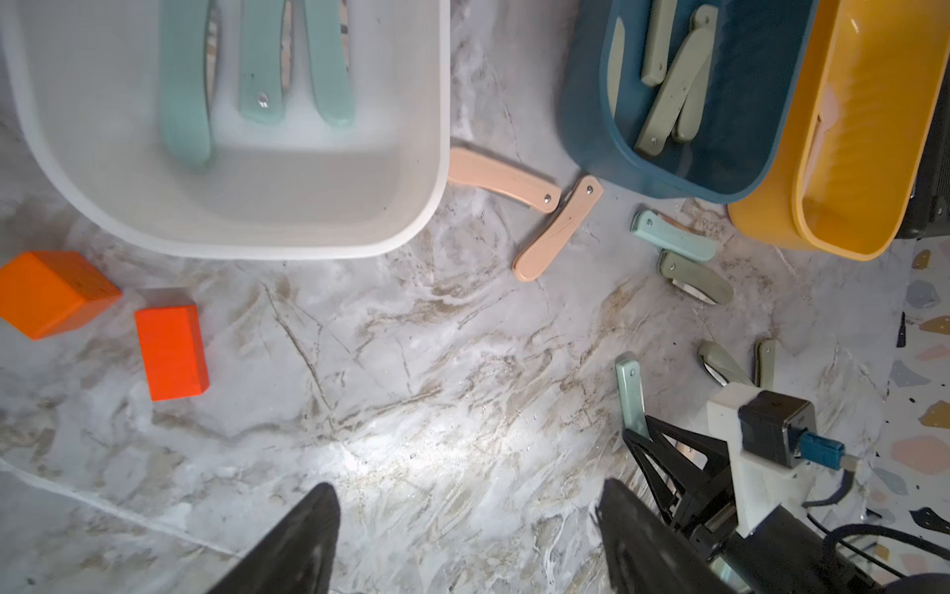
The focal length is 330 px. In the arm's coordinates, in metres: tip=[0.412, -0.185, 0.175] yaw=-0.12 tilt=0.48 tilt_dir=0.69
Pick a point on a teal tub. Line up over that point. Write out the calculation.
Teal tub: at (580, 118)
Where the gripper would land: (395, 354)
Offset right in the image ≈ 0.119 m
Offset up in the image ≈ 0.150 m
Image right, in the arm's axes = (cos(yaw), sin(yaw)) = (cos(-0.12), sin(-0.12)) = (0.993, -0.120)
Image up, in the arm's axes = (-sin(yaw), cos(yaw)) = (0.120, 0.993)
Move = offset right * image right + offset up * image up = 0.119 * (0.993, -0.120) + 0.150 * (0.120, 0.993) = (0.136, 0.135) m
New position = tip + move = (0.412, -0.185) + (0.136, 0.135) = (0.548, -0.050) m
Distance to move = sqrt(0.136^2 + 0.135^2) = 0.192 m
Lined up to begin with (within 0.02 m)? 0.192 >= 0.02, so no
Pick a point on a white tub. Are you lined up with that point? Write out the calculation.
White tub: at (308, 196)
Where the gripper would land: (395, 354)
Offset right in the image ≈ -0.052 m
Offset up in the image ≈ 0.100 m
Image right, in the arm's axes = (cos(yaw), sin(yaw)) = (cos(-0.12), sin(-0.12)) = (0.993, -0.120)
Image up, in the arm's axes = (-sin(yaw), cos(yaw)) = (0.120, 0.993)
Move = offset right * image right + offset up * image up = -0.052 * (0.993, -0.120) + 0.100 * (0.120, 0.993) = (-0.040, 0.106) m
New position = tip + move = (0.412, -0.185) + (-0.040, 0.106) = (0.372, -0.079) m
Distance to move = sqrt((-0.040)^2 + 0.106^2) = 0.113 m
Lined up (within 0.02 m)? 0.113 >= 0.02, so no
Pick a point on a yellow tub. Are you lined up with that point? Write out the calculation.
Yellow tub: at (761, 216)
Where the gripper would land: (395, 354)
Offset right in the image ≈ 0.313 m
Offset up in the image ≈ 0.100 m
Image right, in the arm's axes = (cos(yaw), sin(yaw)) = (cos(-0.12), sin(-0.12)) = (0.993, -0.120)
Image up, in the arm's axes = (-sin(yaw), cos(yaw)) = (0.120, 0.993)
Move = offset right * image right + offset up * image up = 0.313 * (0.993, -0.120) + 0.100 * (0.120, 0.993) = (0.323, 0.062) m
New position = tip + move = (0.412, -0.185) + (0.323, 0.062) = (0.735, -0.123) m
Distance to move = sqrt(0.323^2 + 0.062^2) = 0.329 m
Lined up (within 0.02 m)? 0.329 >= 0.02, so no
